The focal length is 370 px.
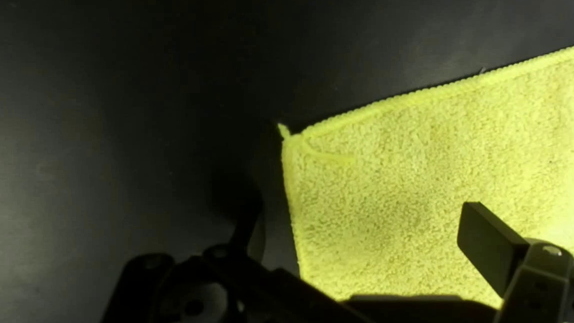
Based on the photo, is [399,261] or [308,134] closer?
[308,134]

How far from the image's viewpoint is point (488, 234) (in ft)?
0.445

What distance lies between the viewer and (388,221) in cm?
17.1

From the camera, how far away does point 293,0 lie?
5.53 inches

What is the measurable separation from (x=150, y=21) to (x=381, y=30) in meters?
0.089

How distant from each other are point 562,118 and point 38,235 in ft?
0.774

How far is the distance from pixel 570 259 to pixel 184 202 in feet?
0.444

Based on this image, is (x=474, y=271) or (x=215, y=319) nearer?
(x=215, y=319)

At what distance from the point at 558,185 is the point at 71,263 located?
0.228m

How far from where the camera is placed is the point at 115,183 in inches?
5.69

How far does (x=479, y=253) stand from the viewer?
0.142m

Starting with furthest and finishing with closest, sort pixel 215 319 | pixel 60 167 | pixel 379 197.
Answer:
pixel 379 197
pixel 60 167
pixel 215 319

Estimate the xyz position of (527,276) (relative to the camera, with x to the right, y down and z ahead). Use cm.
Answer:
(6.2, 3.0, 9.4)

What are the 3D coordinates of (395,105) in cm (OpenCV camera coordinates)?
(4.7, -2.4, 15.8)

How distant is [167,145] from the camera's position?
0.145m

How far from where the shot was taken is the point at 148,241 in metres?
0.153

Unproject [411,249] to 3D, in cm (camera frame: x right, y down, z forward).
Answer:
(6.1, 4.3, 17.8)

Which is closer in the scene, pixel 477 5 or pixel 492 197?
pixel 477 5

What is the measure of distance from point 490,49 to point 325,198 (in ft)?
0.325

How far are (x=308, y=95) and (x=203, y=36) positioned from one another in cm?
4.6

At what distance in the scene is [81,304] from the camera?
0.154 m

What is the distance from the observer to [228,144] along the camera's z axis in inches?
5.89

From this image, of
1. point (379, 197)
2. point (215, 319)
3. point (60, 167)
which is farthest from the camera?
point (379, 197)
